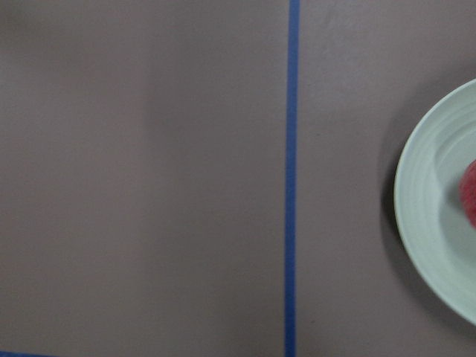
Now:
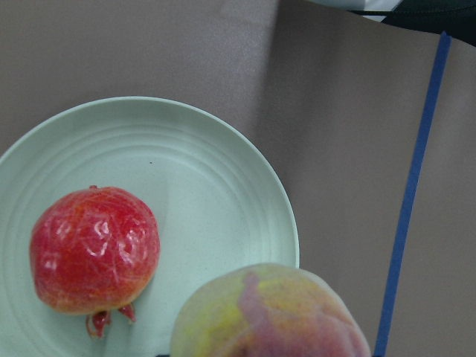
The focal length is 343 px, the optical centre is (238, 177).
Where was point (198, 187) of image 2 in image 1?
out of view
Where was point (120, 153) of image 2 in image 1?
[475, 126]
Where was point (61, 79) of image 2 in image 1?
[401, 78]
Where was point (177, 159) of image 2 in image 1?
out of view
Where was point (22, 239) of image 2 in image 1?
[411, 212]
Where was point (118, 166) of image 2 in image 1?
[474, 137]
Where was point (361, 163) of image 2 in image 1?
out of view
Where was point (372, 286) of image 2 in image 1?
out of view
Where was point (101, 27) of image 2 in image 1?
[423, 29]
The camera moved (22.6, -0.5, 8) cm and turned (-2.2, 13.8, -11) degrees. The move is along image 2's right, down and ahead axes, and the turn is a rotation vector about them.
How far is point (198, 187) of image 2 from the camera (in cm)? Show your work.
Same point in image 1: out of view, so can't triangulate
Depth ≈ 27.1 cm
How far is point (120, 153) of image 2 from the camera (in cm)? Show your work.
Same point in image 1: (475, 126)
Lens distortion: small
With the camera's turn undone = (475, 126) rotated by (2.2, -13.8, 11) degrees = (375, 153)
Disparity in x = 375 - 120 = 255 px
Pixels from centre = 375 - 238 = 137 px
Depth = (focal length * move right - pixels from centre * move ahead) / disparity = (343 * 22.6 - 137 * 8) / 255 = (7751.8 - 1096) / 255 = 6655.8 / 255 = 26.1 cm
